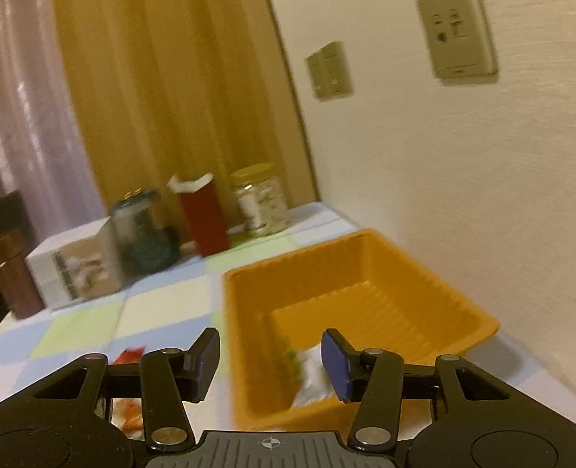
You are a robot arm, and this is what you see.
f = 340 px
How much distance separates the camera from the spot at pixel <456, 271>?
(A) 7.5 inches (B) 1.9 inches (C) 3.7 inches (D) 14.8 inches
D
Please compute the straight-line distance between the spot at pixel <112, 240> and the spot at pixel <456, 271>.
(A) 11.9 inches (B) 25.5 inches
B
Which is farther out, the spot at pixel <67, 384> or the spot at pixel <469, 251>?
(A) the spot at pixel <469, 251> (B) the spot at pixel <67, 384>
A
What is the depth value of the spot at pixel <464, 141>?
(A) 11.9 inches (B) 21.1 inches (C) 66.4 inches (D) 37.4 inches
A
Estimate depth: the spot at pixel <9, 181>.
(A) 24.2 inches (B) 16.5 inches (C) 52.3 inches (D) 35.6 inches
C
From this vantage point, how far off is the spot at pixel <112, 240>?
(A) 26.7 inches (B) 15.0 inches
A
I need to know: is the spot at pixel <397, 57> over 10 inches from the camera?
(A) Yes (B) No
A
